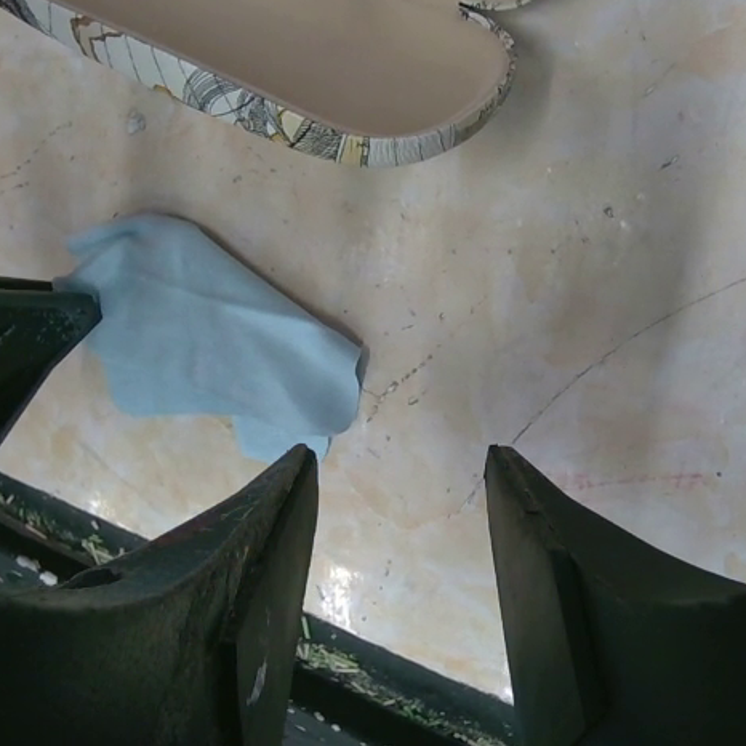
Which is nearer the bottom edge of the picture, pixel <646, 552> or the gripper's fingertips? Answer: Pixel <646, 552>
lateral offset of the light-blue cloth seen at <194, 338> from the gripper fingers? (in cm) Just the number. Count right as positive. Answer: -7.7
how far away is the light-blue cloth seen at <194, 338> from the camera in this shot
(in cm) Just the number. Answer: 22.5
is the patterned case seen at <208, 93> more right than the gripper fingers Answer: No
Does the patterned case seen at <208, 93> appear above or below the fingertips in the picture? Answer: Above
